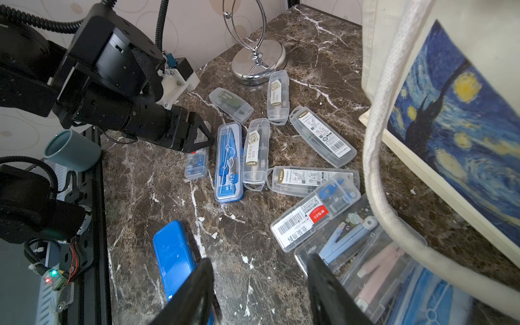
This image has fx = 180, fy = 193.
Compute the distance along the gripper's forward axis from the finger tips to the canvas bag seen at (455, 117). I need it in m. About 0.090 metres, forward only.
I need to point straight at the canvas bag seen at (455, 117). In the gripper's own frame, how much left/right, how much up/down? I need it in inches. It's 6.5 inches right and 2.0 inches up in the gripper's frame.
